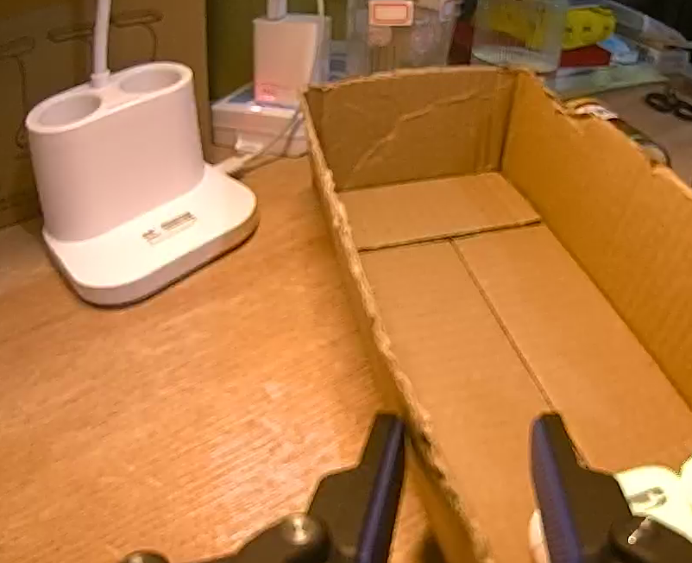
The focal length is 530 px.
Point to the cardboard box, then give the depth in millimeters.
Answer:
(552,295), 220 millimeters

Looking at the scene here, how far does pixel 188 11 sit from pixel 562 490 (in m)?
0.290

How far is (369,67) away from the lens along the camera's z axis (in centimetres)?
29.2

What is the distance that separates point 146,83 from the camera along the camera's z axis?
25.5cm

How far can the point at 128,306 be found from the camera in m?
0.222

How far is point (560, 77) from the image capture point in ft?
1.431

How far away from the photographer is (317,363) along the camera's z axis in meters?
0.199

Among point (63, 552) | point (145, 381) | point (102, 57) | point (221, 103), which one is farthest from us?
point (221, 103)

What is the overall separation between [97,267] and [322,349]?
0.368 feet

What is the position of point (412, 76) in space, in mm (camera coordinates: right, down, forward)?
(30, -104, 255)

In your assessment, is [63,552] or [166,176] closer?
[63,552]

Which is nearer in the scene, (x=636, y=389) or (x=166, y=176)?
(x=636, y=389)

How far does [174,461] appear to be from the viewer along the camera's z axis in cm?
16.5

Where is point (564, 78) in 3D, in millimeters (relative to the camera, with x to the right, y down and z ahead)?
(196, -193, 438)

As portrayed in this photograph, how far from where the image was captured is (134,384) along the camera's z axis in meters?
0.190

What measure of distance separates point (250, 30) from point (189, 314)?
0.902 feet

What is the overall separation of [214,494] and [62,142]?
0.163 m

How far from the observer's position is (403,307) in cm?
21.8
